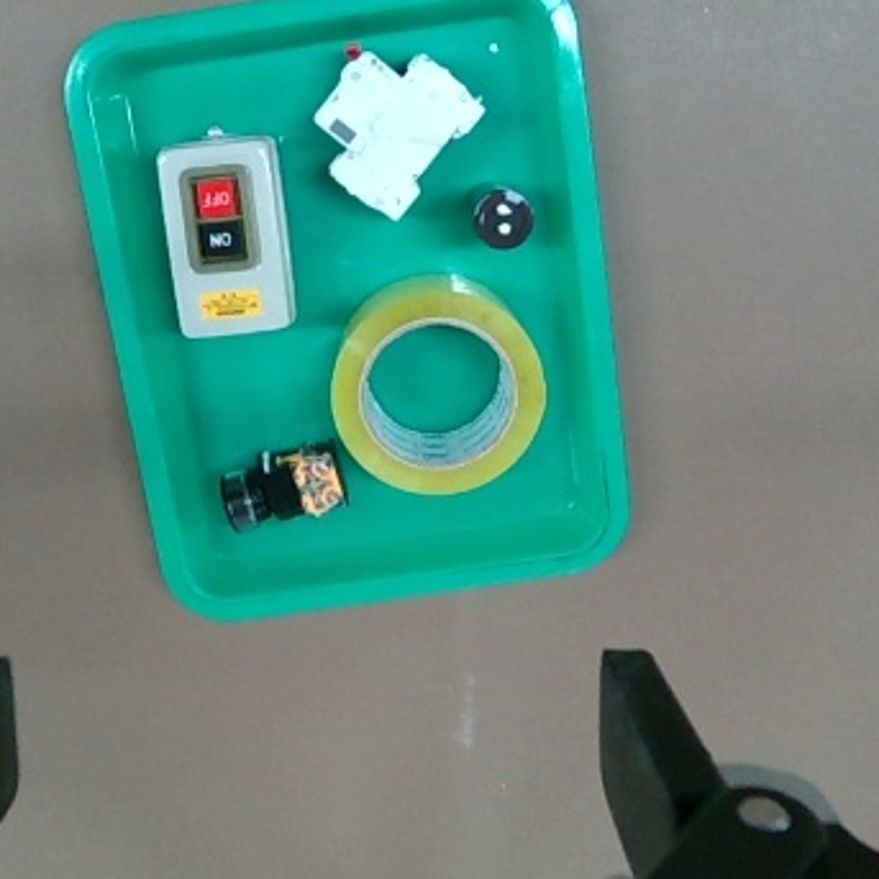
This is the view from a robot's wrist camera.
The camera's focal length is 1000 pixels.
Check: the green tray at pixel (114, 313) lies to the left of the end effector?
yep
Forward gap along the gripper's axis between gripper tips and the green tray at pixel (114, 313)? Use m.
0.365 m
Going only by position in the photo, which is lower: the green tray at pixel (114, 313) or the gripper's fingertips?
the gripper's fingertips
